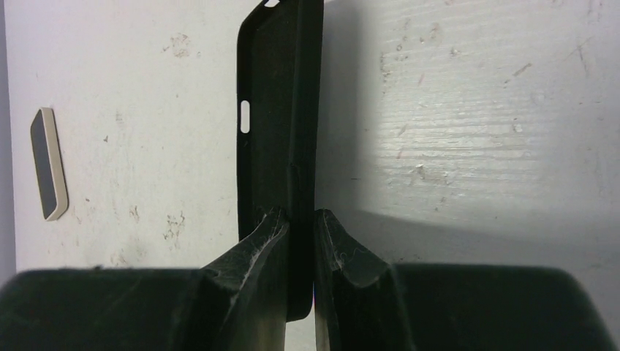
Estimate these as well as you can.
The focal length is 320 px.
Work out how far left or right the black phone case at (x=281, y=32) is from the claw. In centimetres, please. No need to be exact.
left 1 centimetre

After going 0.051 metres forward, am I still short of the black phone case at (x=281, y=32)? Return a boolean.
true

